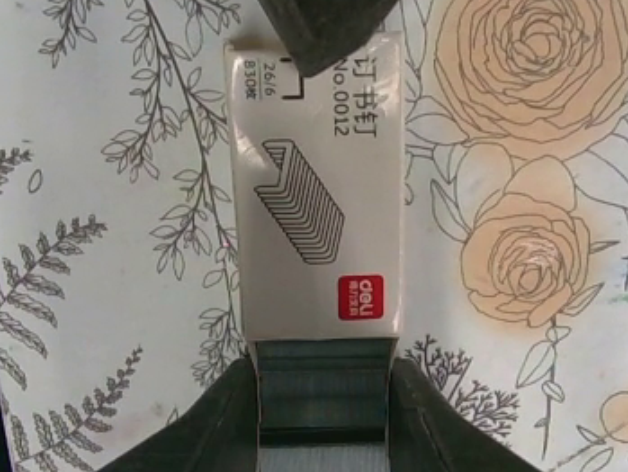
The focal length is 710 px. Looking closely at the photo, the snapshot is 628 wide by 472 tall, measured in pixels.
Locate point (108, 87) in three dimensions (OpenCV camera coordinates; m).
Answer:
(-0.039, -0.028, 0.139)

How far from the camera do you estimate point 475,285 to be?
144 millimetres

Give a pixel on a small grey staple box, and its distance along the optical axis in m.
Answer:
(305, 204), 0.126 m

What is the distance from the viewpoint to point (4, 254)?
0.491 feet

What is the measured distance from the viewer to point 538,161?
0.449 ft

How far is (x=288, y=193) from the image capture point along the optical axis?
12.5 centimetres

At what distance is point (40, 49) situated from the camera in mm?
138

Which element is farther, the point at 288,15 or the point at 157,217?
the point at 157,217

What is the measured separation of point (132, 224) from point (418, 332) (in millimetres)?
63

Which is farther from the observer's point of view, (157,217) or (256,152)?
(157,217)

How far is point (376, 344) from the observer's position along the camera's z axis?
0.13 m

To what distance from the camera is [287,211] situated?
12.6cm

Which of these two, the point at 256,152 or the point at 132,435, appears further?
the point at 132,435

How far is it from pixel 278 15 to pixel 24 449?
120 millimetres

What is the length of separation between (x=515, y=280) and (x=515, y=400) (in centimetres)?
2.8

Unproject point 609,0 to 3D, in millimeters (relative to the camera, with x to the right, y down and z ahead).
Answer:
(53, -42, 129)

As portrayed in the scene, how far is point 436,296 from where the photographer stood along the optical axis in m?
0.14

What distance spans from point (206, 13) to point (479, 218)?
65 millimetres
